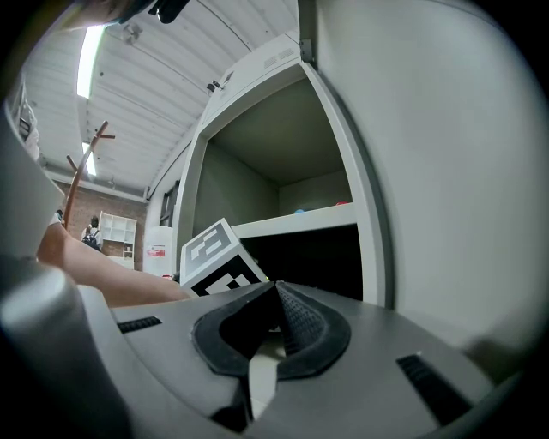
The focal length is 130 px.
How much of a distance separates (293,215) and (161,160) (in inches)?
125.14

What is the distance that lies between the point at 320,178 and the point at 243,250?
478mm

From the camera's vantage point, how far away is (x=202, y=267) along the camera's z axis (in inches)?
3.81

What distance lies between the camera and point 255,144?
0.31 metres

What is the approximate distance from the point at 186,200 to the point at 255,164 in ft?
0.85

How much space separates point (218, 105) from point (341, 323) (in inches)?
14.95

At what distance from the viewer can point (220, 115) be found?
20.0 cm

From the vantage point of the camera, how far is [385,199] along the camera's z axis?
60mm

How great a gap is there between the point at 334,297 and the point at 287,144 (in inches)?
13.58

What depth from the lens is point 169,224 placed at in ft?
7.08

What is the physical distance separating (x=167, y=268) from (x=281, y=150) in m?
1.31

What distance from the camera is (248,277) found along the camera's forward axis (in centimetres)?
11.1

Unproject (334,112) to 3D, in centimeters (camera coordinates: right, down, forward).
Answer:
(4.3, -7.8, 7.6)

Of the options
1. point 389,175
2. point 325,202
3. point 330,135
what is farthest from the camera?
point 325,202

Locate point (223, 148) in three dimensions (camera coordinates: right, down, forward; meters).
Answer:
(-0.138, -0.183, 0.302)

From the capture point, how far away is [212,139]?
0.27 m

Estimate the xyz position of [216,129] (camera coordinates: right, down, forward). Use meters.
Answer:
(-0.125, -0.188, 0.226)

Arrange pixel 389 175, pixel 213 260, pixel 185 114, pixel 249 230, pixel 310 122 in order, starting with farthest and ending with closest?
pixel 185 114 → pixel 310 122 → pixel 249 230 → pixel 213 260 → pixel 389 175

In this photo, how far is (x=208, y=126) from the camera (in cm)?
21.9

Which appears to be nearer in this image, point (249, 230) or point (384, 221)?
point (384, 221)

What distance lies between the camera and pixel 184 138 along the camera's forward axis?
1.60 meters

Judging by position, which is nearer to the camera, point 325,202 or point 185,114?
point 325,202

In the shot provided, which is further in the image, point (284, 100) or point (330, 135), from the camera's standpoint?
point (330, 135)
